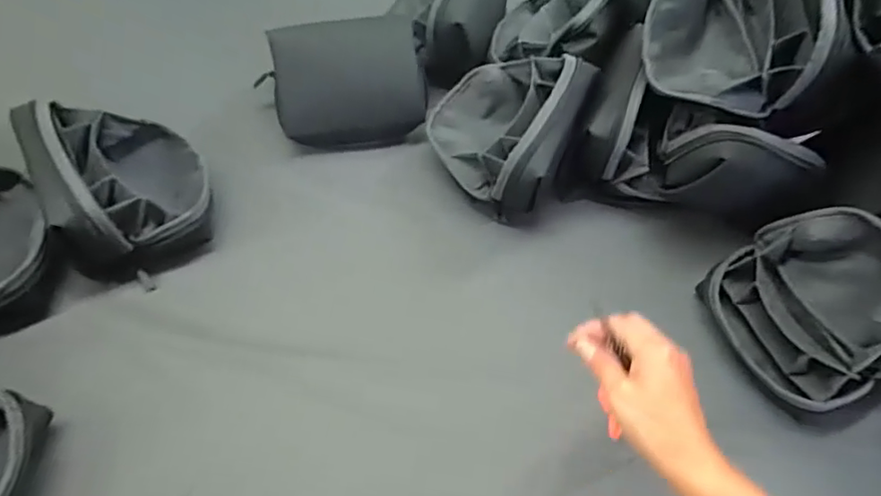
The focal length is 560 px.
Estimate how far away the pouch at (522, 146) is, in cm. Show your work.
Endpoints: (571, 55), (500, 216)
Physical size ≈ 18.7 cm
Size in pixels = √((571 - 500)² + (216 - 55)²) = 176 px
Distance from the camera = focal length × physical size / size in pixels = 560 × 18.7 / 176 = 59.5 cm
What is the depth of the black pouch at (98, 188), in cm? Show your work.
Endpoints: (33, 187), (211, 187)
Physical size ≈ 17.5 cm
Size in pixels = 211 - 33 = 178 px
Distance from the camera = focal length × physical size / size in pixels = 560 × 17.5 / 178 = 55.1 cm
